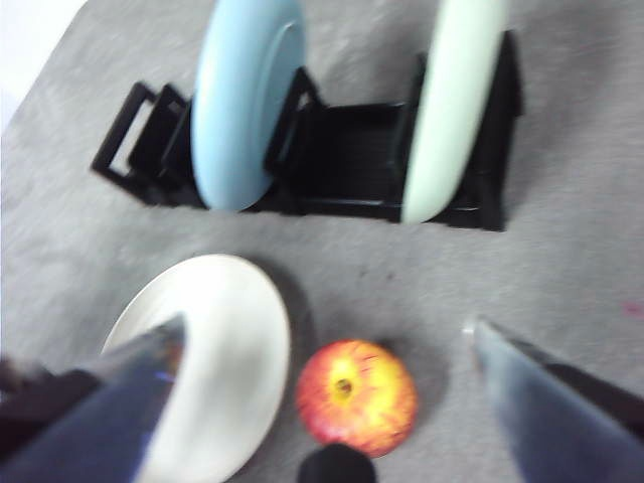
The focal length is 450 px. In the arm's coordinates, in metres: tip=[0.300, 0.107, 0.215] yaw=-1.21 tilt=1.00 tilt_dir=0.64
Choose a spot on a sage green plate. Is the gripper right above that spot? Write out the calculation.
Sage green plate: pixel (453, 101)
Going straight down, the gripper lands at: (452, 440)
Error right in the image ≈ 0.046 m
Error up in the image ≈ 0.118 m
Image right, in the arm's axes = (cos(yaw), sin(yaw)) = (cos(-1.21), sin(-1.21)) = (0.353, -0.936)
Image up, in the arm's axes = (-sin(yaw), cos(yaw)) = (0.936, 0.353)
Move = error right * image right + error up * image up = 0.046 * (0.353, -0.936) + 0.118 * (0.936, 0.353) = (0.127, -0.001) m
Target = tip + move = (0.300, 0.107) + (0.127, -0.001) = (0.427, 0.106) m
Length of the move = sqrt(0.127^2 + (-0.001)^2) = 0.127 m
Lined up (within 0.02 m)? 0.127 >= 0.02, so no
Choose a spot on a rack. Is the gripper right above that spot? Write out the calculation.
Rack: pixel (343, 162)
Going straight down, the gripper lands at: (452, 440)
Error right in the image ≈ -0.064 m
Error up in the image ≈ 0.243 m
Image right, in the arm's axes = (cos(yaw), sin(yaw)) = (cos(-1.21), sin(-1.21)) = (0.353, -0.936)
Image up, in the arm's axes = (-sin(yaw), cos(yaw)) = (0.936, 0.353)
Move = error right * image right + error up * image up = -0.064 * (0.353, -0.936) + 0.243 * (0.936, 0.353) = (0.205, 0.146) m
Target = tip + move = (0.300, 0.107) + (0.205, 0.146) = (0.505, 0.253) m
Length of the move = sqrt(0.205^2 + 0.146^2) = 0.252 m
Lined up (within 0.02 m)? 0.252 >= 0.02, so no
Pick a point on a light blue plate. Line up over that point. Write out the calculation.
Light blue plate: pixel (248, 97)
Going straight down, the gripper lands at: (452, 440)
Error right in the image ≈ -0.079 m
Error up in the image ≈ 0.189 m
Image right, in the arm's axes = (cos(yaw), sin(yaw)) = (cos(-1.21), sin(-1.21)) = (0.353, -0.936)
Image up, in the arm's axes = (-sin(yaw), cos(yaw)) = (0.936, 0.353)
Move = error right * image right + error up * image up = -0.079 * (0.353, -0.936) + 0.189 * (0.936, 0.353) = (0.149, 0.141) m
Target = tip + move = (0.300, 0.107) + (0.149, 0.141) = (0.449, 0.248) m
Length of the move = sqrt(0.149^2 + 0.141^2) = 0.205 m
Lined up to begin with (within 0.02 m)? 0.205 >= 0.02, so no
